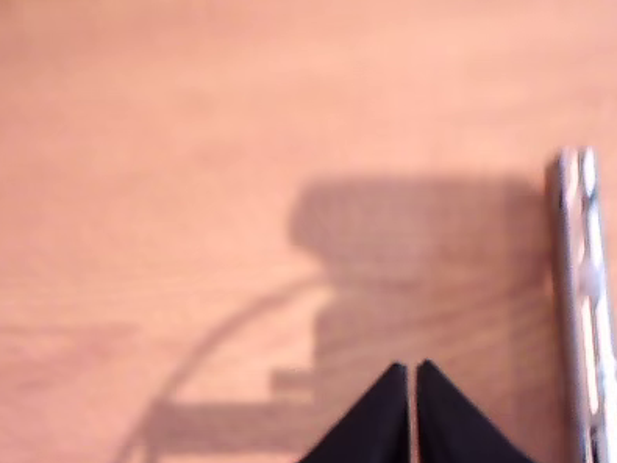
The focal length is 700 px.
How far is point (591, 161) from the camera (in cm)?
23.4
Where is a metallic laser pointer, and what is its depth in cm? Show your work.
Pixel: (600, 404)
Edges: (562, 331), (613, 324)
Size in pixels = √((613 − 562)² + (331 − 324)²) = 51 px
Real size ≈ 1.6 cm
Distance from the camera = focal length × real size / size in pixels = 700 × 1.6 / 51 = 22.0 cm
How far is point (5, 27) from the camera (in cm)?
28.4
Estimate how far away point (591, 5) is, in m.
0.27
